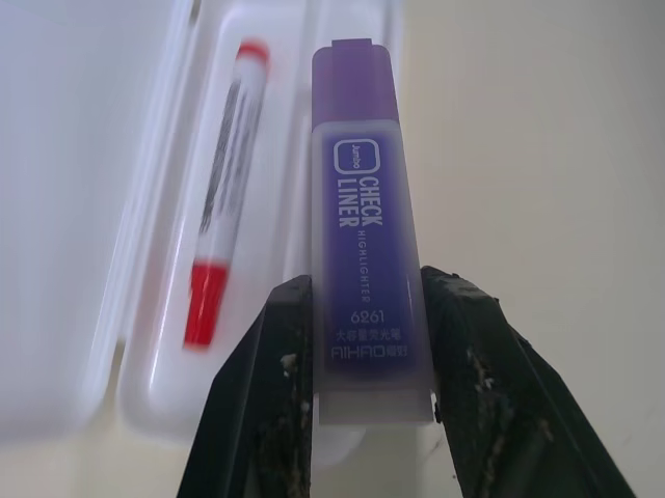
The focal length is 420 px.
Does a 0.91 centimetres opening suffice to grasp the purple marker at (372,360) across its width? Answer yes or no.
No
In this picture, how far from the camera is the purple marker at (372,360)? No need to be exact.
About 8 centimetres from the camera.
